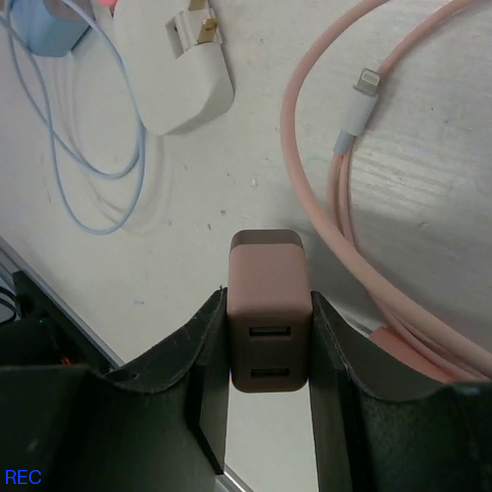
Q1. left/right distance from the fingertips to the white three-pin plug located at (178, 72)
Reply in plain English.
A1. 4.0 centimetres left.

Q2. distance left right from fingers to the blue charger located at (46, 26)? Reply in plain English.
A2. It comes to 12.4 centimetres left.

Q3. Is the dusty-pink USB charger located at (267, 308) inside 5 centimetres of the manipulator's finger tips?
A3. Yes.

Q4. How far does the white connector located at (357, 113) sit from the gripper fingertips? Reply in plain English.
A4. Distance is 7.3 centimetres.

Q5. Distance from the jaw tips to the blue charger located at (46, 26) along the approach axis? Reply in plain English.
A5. Something like 15.4 centimetres.

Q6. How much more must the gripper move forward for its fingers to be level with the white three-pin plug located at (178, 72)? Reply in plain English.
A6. It's 8.7 centimetres.

